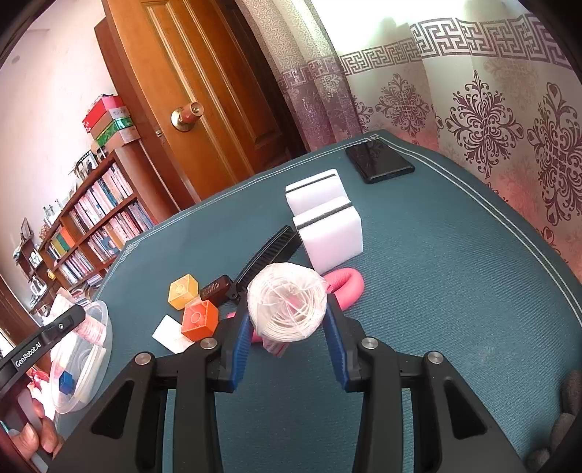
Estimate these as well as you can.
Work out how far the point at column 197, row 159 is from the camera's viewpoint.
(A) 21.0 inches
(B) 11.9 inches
(A)
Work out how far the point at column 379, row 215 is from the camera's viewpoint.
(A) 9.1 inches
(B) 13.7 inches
(A)
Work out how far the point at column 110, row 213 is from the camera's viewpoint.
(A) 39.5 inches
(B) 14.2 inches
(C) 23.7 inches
(A)
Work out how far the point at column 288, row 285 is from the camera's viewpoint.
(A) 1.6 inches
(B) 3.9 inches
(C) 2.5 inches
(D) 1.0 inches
(B)
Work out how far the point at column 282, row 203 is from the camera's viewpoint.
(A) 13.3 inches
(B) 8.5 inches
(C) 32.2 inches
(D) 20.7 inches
(A)
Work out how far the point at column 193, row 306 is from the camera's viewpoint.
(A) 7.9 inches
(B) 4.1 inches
(A)
